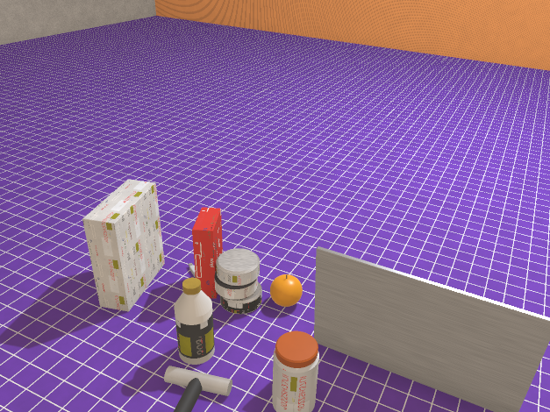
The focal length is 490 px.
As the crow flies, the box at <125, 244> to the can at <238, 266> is 22cm.
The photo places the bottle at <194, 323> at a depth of 83cm.
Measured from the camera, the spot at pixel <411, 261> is 115cm away.
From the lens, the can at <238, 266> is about 95cm away.
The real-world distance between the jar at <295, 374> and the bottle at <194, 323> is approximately 20cm.
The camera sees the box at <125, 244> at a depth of 94cm.
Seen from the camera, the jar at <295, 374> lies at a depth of 73cm.
